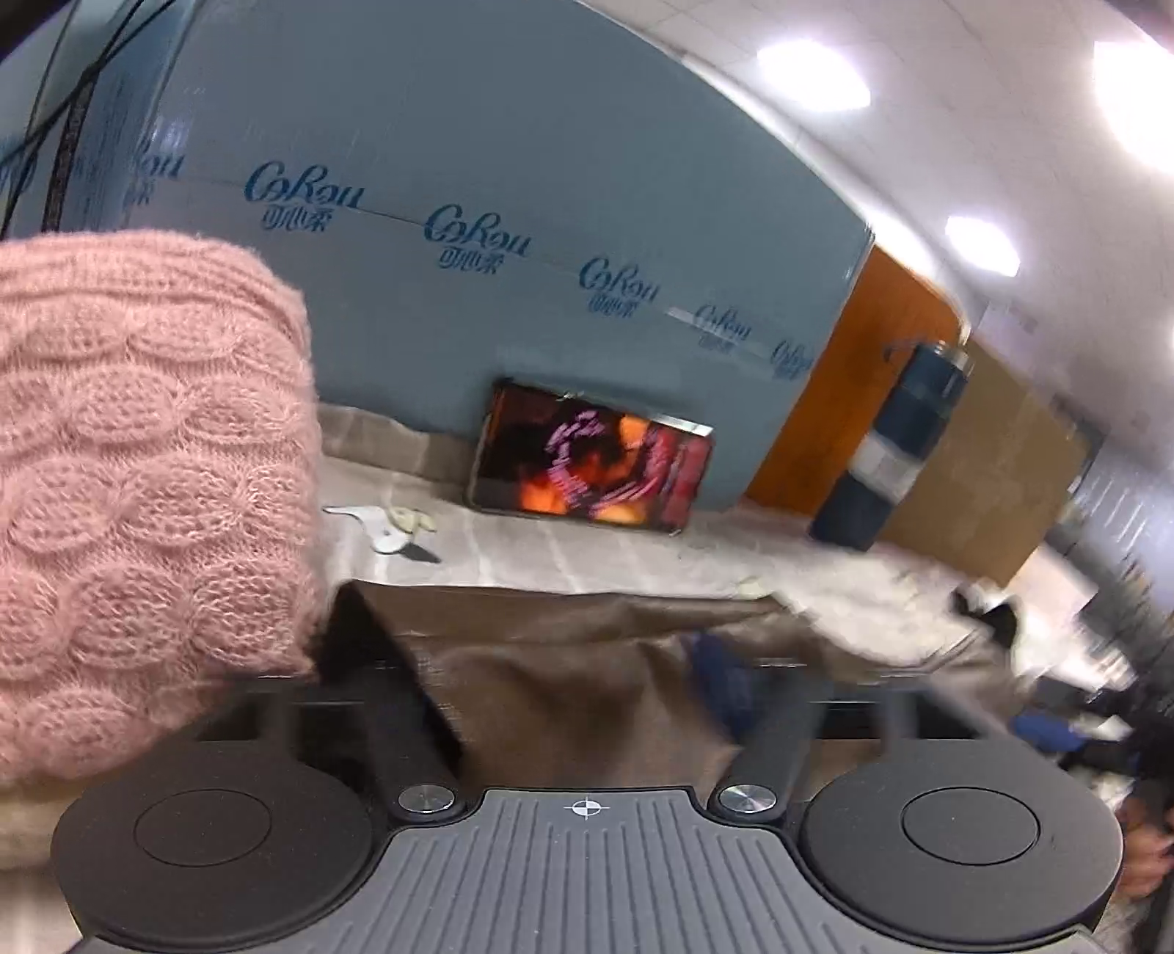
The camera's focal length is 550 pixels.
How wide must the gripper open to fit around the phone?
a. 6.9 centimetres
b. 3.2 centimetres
a.
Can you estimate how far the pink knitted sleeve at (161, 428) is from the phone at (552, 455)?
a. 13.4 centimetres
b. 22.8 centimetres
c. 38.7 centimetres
b.
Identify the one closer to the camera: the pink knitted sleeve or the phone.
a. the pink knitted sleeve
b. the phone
a.
